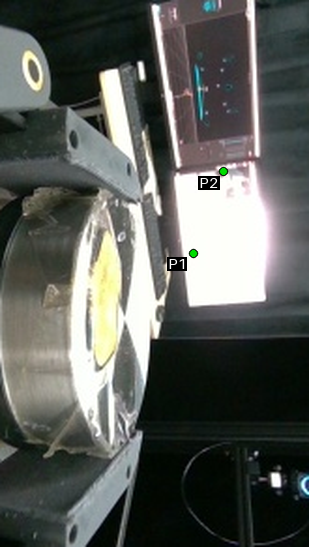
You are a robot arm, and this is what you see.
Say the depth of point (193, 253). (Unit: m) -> 2.06m.
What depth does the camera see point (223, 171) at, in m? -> 1.93m.
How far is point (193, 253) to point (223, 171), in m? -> Estimated: 0.42m.
